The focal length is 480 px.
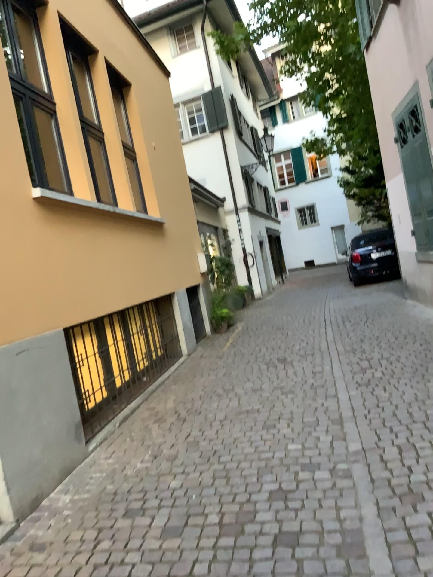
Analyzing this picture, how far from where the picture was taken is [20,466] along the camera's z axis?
291 cm

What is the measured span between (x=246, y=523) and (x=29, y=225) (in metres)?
2.45

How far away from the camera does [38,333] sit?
11.0 feet

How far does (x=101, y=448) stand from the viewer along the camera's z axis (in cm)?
370

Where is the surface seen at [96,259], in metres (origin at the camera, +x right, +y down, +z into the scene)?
(-1.11, -0.22, 4.55)

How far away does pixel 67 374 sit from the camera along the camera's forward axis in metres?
3.67

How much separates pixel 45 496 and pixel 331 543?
73.7 inches

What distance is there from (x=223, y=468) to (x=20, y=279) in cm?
182

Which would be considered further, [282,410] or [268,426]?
[282,410]

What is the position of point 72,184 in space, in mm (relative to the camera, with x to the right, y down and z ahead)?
(-1327, -902, 4488)

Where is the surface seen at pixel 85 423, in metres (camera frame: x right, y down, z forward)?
(-1.03, 1.13, 3.85)

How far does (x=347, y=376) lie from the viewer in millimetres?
4461

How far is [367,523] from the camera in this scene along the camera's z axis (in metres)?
2.22

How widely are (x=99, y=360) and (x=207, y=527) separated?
7.89 ft

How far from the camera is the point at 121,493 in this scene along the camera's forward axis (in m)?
2.91

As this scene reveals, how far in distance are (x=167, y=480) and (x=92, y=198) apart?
2.83m

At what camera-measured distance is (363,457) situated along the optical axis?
285 centimetres

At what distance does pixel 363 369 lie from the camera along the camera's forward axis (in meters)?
4.57

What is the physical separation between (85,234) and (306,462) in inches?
109
